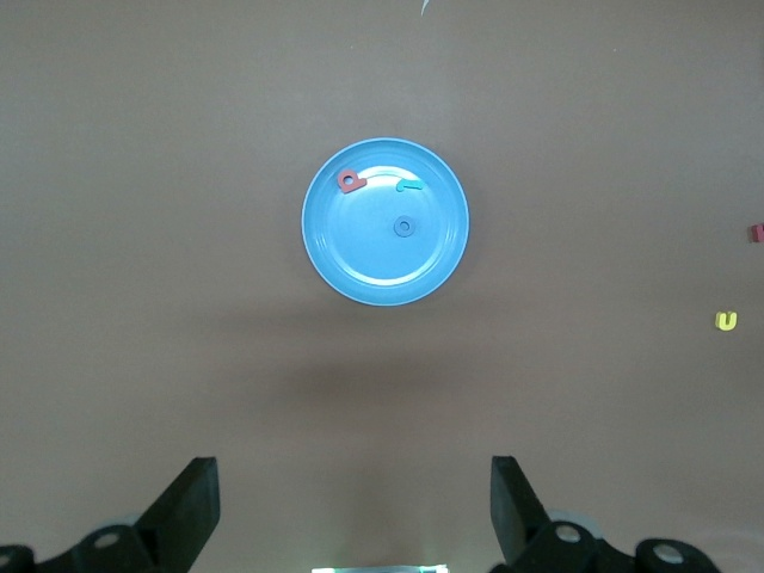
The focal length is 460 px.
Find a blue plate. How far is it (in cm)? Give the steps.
Position in the image: (386, 214)
Opposite edges: (302, 222), (468, 222)
Span in the image = 468 - 302 = 166 px
Actual span ≈ 19.6 cm
Depth = focal length * actual span / span in the image = 460 * 19.6 / 166 = 54.3 cm
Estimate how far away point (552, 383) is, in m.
0.62
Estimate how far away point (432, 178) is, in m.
0.55
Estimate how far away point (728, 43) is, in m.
0.54
